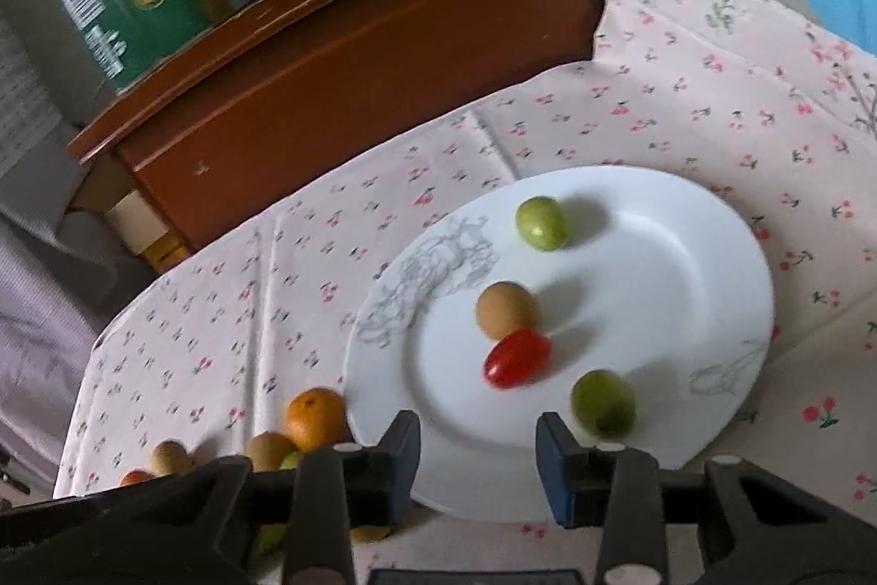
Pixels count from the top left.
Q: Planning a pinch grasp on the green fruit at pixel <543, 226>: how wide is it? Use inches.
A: About 1.0in.
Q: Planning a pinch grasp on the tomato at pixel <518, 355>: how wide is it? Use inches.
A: About 0.8in.
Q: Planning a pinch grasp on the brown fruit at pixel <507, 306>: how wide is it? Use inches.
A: About 1.1in.
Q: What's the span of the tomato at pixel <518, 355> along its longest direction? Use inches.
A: About 1.2in.
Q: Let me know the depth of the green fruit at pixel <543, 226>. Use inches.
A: About 10.5in.
